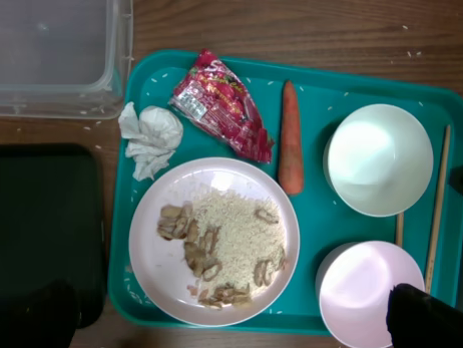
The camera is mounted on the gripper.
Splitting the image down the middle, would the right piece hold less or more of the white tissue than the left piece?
Less
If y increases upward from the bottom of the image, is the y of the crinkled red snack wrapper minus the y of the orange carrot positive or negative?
Positive
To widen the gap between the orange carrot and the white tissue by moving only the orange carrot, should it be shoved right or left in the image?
Right
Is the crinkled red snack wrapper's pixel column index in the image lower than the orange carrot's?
Yes
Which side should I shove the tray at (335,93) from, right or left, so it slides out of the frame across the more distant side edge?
Right
